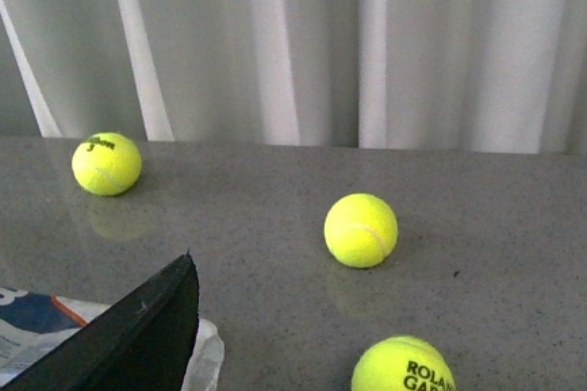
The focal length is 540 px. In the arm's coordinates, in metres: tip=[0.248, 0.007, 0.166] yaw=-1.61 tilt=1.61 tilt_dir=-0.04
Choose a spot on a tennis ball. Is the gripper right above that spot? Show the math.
Tennis ball: at (403, 390)
Going straight down, the gripper lands: below the picture
Error right in the picture ≈ 0.007 m
Error up in the picture ≈ 0.146 m
Picture right, in the arm's axes = (cos(yaw), sin(yaw)) = (cos(-1.61), sin(-1.61)) = (-0.039, -0.999)
Picture up, in the arm's axes = (-sin(yaw), cos(yaw)) = (0.999, -0.039)
Move = error right · picture right + error up · picture up = 0.007 · (-0.039, -0.999) + 0.146 · (0.999, -0.039) = (0.146, -0.013) m
Target = tip + move = (0.248, 0.007) + (0.146, -0.013) = (0.394, -0.006) m
Length of the move = √(0.146² + (-0.013)²) = 0.147 m
Lined up (within 0.02 m)? 0.147 ≥ 0.02, so no
